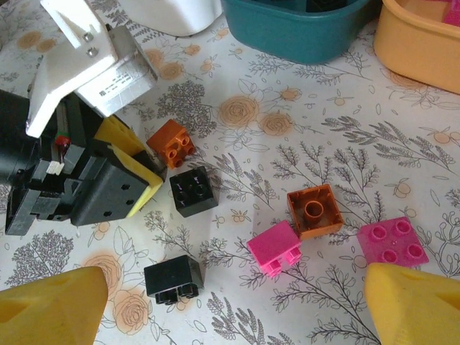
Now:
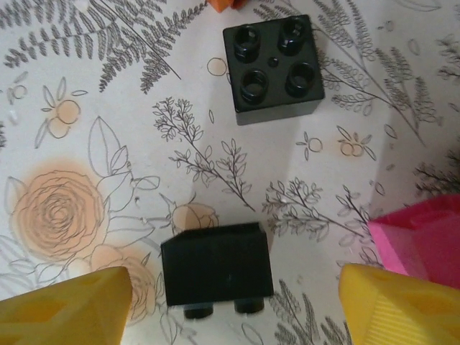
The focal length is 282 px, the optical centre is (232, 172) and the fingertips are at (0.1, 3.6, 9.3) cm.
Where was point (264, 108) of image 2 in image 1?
[189, 206]
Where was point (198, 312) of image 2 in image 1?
[161, 298]
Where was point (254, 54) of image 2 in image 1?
[182, 185]
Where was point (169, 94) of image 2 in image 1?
[151, 209]
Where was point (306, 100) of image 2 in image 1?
[206, 199]
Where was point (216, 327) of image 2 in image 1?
[180, 325]
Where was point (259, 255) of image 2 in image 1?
[184, 264]
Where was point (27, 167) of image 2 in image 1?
[83, 257]
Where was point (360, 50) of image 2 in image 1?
[237, 173]
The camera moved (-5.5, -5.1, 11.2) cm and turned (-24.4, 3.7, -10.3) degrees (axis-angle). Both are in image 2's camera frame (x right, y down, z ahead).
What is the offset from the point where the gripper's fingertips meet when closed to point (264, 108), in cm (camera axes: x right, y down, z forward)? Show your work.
In image 1: (189, 206)
Lens distortion: small
Without the rotation = (189, 206) rotated by (24.4, -3.7, 10.3) degrees = (173, 72)
Shift in x = 173 − 264 = -91 px
Pixels from centre = 173 − 232 = -59 px
Depth = (focal length × move right − pixels from centre × move ahead) / shift = (282 × (-5.5) − (-59) × 11.2) / (-91) = (-1551 − (-660.8)) / (-91) = -890.2 / (-91) = 9.8 cm
Right of the camera = (x − centre x) × depth / focal length = (264 − 232) × 9.8 / 282 = 1.1 cm
Down from the camera = (y − centre y) × depth / focal length = (108 − 172) × 9.8 / 282 = -2.2 cm
Offset = (right, down, depth) − fingertips = (1.1, -2.2, 9.8) − (0.1, 3.6, 9.3) = (1.0, -5.8, 0.5) cm
Would the fingertips close on that exact spot? no
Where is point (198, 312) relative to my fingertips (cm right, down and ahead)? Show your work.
In image 1: (161, 298)
Lens distortion: small
Without the rotation = (161, 298) rotated by (24.4, -3.7, 10.3) degrees = (138, 157)
Shift in y = 157 − 312 = -155 px
Pixels from centre = 157 − 172 = -15 px
Depth = (focal length × move down − pixels from centre × move ahead) / shift = (282 × (-5.1) − (-15) × 11.2) / (-155) = (-1438.2 − (-168)) / (-155) = -1270.2 / (-155) = 8.2 cm
Right of the camera = (x − centre x) × depth / focal length = (198 − 232) × 8.2 / 282 = -1.0 cm
Down from the camera = (y − centre y) × depth / focal length = (312 − 172) × 8.2 / 282 = 4.1 cm
Offset = (right, down, depth) − fingertips = (-1.0, 4.1, 8.2) − (0.1, 3.6, 9.3) = (-1.1, 0.5, -1.1) cm
Would the fingertips close on that exact spot? yes
